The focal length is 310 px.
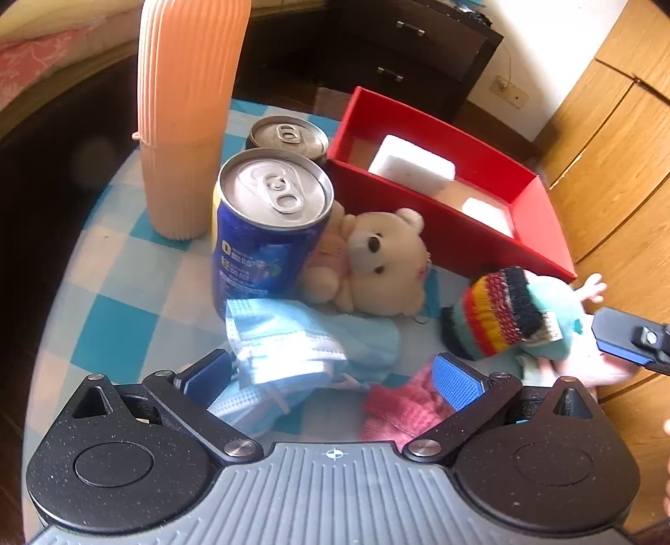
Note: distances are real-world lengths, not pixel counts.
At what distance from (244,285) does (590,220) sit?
964 mm

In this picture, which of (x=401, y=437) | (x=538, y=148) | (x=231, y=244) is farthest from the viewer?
(x=538, y=148)

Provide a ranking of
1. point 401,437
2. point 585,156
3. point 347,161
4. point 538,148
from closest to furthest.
1. point 401,437
2. point 347,161
3. point 585,156
4. point 538,148

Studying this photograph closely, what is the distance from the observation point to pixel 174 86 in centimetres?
11.9

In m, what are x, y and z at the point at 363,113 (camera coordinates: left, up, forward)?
(-0.037, 0.212, 0.351)

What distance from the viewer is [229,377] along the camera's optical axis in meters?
0.128

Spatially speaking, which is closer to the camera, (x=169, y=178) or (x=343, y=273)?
(x=169, y=178)

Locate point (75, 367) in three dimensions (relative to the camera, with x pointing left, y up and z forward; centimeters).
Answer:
(17.2, -5.6, 15.0)

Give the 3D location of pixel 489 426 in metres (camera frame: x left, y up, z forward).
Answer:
(-0.041, -0.038, 0.070)

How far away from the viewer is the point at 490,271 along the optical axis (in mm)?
286

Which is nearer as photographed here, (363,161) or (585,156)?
(363,161)

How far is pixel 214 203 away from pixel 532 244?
375 mm

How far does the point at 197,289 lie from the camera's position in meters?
0.211

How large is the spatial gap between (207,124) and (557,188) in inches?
46.31

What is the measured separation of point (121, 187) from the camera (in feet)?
0.764

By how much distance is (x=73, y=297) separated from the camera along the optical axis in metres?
0.173

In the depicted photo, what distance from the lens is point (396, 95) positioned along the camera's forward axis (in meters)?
0.940

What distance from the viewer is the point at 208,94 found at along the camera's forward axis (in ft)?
0.443

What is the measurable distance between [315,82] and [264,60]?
403 millimetres

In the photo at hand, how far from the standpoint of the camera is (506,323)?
20.6 cm

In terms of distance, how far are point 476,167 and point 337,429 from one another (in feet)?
1.214

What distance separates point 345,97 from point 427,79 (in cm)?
58.9

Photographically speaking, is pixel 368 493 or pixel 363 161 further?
pixel 363 161
